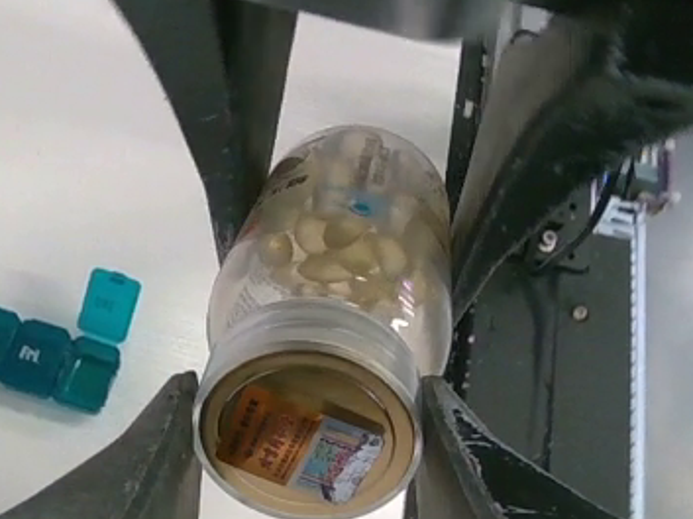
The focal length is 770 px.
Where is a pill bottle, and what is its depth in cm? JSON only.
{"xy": [330, 295], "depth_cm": 14.1}
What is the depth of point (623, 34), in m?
0.103
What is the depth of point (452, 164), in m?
0.556
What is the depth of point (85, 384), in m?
0.423
